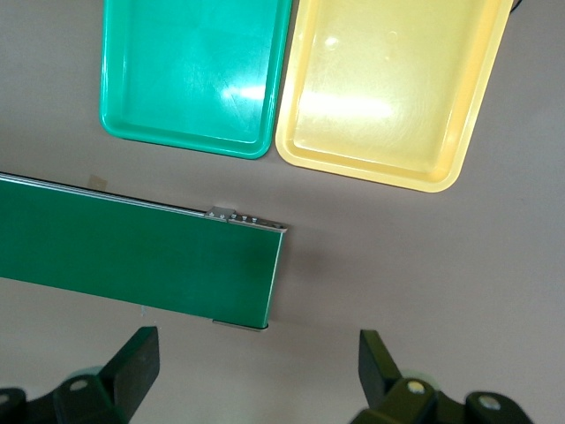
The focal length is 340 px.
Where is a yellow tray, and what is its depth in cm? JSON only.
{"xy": [387, 75], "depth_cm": 47.9}
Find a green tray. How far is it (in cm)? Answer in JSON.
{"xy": [191, 72], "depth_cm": 49.4}
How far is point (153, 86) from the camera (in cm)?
50.1
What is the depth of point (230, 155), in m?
0.50
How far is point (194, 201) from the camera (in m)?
0.54
